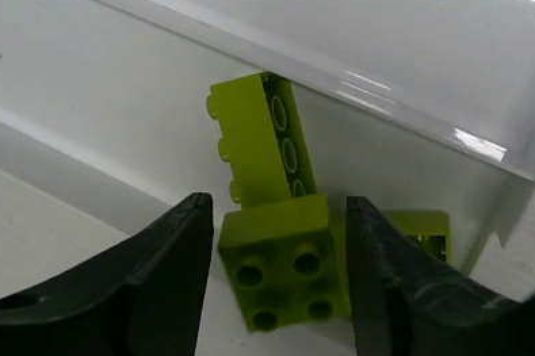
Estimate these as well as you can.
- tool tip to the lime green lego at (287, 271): 2.2 centimetres
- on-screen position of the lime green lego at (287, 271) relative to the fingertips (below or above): below
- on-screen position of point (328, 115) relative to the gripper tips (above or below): above
